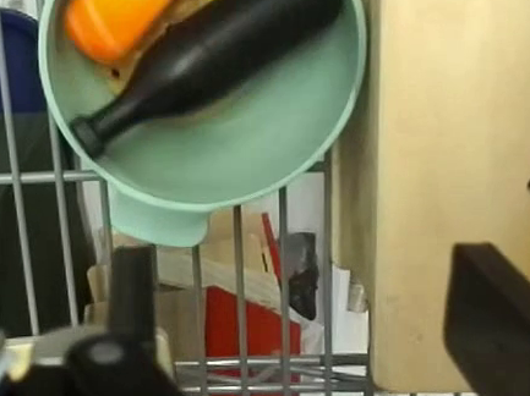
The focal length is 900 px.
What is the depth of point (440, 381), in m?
0.300
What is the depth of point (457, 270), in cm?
16.5
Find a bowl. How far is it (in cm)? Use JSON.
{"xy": [274, 148], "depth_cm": 35.6}
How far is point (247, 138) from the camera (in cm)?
36.6
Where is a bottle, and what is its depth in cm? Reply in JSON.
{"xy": [216, 49], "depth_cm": 32.6}
